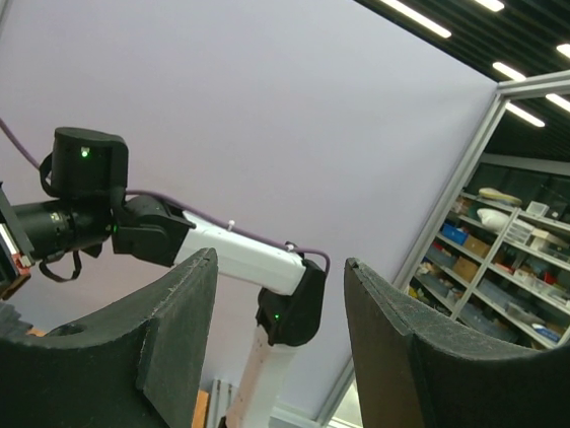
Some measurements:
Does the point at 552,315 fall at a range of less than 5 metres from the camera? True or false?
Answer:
true
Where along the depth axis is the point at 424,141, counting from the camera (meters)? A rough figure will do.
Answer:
approx. 0.9 metres
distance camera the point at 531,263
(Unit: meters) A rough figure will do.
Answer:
approx. 4.3 metres
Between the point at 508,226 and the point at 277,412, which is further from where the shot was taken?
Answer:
the point at 508,226
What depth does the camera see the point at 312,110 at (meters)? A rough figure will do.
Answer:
approx. 0.8 metres
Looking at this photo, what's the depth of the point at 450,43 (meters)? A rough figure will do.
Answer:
approx. 3.5 metres
